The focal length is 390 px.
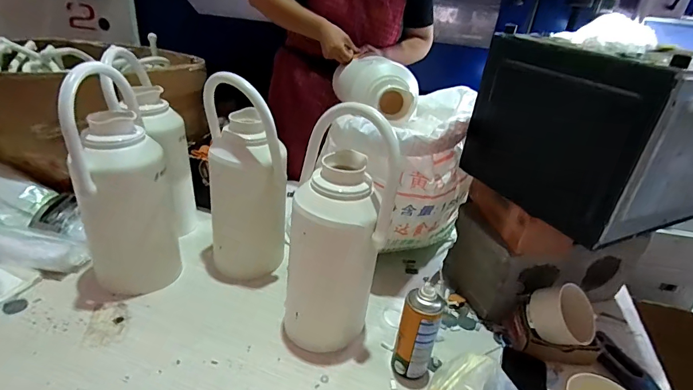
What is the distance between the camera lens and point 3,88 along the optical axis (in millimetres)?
966

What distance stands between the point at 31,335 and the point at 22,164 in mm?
591

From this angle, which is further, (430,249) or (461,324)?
(430,249)

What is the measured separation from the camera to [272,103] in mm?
1267

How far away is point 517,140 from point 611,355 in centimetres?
46.7

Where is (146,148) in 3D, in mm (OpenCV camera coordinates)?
(-373, -86, 732)

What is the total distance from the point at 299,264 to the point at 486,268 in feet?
1.32

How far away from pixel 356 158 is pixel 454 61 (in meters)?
1.57

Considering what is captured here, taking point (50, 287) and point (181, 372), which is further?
point (50, 287)

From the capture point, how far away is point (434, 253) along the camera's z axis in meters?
1.05

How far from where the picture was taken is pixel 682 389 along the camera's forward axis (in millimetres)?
1102

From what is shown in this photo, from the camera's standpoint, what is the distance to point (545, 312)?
2.421 feet

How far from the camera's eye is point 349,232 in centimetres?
65.3

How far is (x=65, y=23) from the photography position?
1979 millimetres

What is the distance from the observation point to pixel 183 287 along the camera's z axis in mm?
836

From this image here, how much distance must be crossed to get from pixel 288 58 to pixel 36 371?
0.97 metres

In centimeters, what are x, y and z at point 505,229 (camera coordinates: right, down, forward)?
(31.2, 6.8, 76.8)

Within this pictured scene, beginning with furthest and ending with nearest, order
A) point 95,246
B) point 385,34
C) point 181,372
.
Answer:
point 385,34
point 95,246
point 181,372

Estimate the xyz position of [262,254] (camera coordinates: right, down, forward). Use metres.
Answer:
(-0.188, 0.133, 0.875)

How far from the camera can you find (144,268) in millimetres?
820

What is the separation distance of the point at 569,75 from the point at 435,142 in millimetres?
237

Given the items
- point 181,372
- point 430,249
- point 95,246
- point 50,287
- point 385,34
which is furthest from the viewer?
point 385,34
